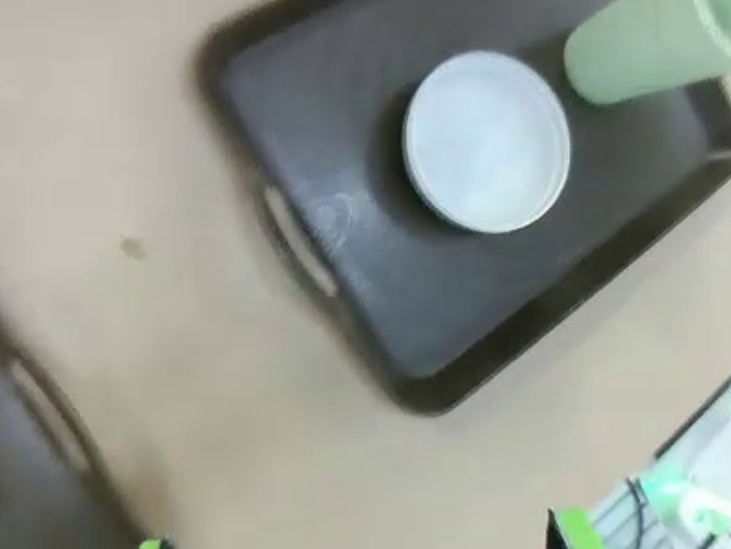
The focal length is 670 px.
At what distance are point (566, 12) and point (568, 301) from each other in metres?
0.232

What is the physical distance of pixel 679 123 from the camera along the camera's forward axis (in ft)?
1.722

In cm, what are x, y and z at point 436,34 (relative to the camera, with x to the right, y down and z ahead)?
(4.9, -17.2, 46.0)

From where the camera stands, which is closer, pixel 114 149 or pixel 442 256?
pixel 114 149

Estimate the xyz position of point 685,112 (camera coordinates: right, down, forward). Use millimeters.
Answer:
(275, -145, 528)

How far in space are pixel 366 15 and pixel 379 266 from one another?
175mm

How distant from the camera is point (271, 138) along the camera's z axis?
0.426m

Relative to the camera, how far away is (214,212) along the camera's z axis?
0.418 metres

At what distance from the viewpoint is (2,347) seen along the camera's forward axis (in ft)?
1.227

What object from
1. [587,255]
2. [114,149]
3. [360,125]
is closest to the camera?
[114,149]

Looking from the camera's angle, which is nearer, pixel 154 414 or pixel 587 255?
pixel 154 414

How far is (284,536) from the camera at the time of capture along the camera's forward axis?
0.424 m

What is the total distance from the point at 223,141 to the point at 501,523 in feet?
1.101

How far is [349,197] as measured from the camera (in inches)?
17.29

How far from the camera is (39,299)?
38.4cm

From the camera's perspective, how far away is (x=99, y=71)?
397 mm

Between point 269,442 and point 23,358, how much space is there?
167 mm

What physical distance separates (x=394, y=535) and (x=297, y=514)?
0.072m

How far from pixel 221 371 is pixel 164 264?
7.6 centimetres

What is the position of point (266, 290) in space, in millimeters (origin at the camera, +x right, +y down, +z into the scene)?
(-63, 10, 426)

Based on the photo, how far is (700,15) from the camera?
33.4cm

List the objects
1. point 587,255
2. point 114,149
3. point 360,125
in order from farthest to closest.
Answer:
point 587,255, point 360,125, point 114,149

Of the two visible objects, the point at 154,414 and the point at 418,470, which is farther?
the point at 418,470
